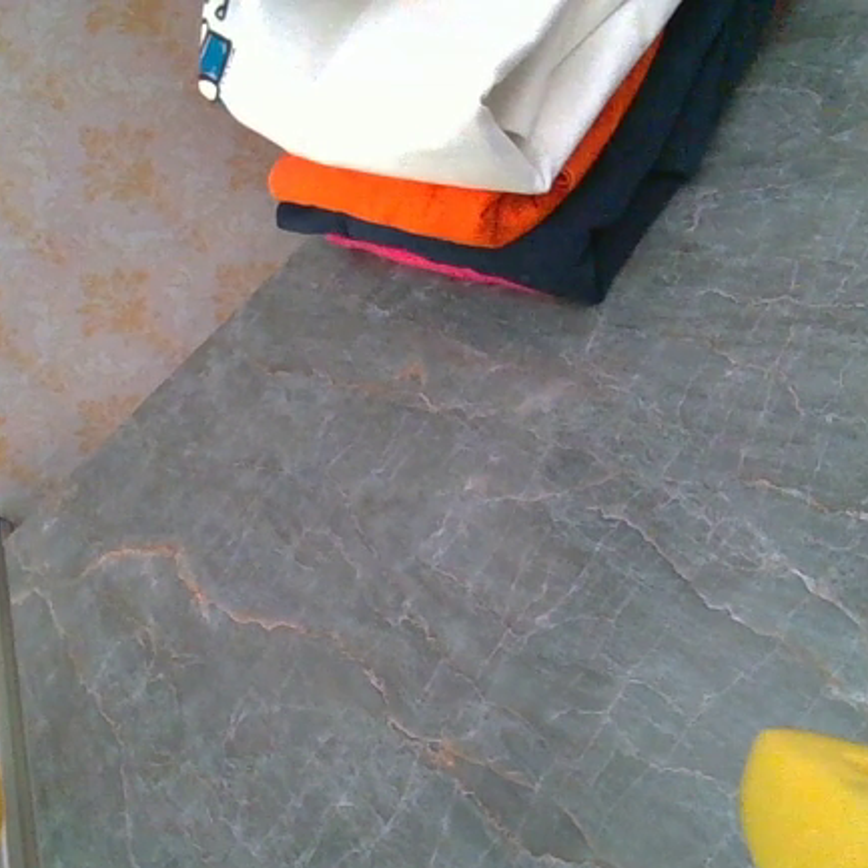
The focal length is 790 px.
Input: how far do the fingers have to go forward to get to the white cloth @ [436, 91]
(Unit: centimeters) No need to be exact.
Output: About 23 cm.
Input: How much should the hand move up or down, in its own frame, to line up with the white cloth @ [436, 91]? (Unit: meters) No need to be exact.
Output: It's 0.07 m up in the gripper's frame.
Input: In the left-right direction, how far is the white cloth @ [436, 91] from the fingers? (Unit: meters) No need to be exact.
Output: Should be 0.02 m right.
